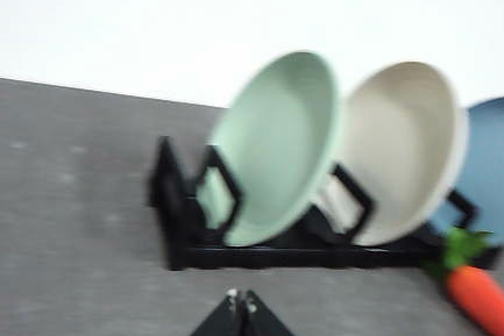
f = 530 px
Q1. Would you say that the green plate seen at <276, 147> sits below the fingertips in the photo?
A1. No.

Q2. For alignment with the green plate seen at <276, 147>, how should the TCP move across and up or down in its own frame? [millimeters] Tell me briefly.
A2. Go 37 mm right and 68 mm down.

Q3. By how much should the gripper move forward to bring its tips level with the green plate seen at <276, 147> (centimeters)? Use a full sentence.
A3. The forward offset of the green plate seen at <276, 147> from the gripper's fingertips along the gripper's axis is 42.3 cm.

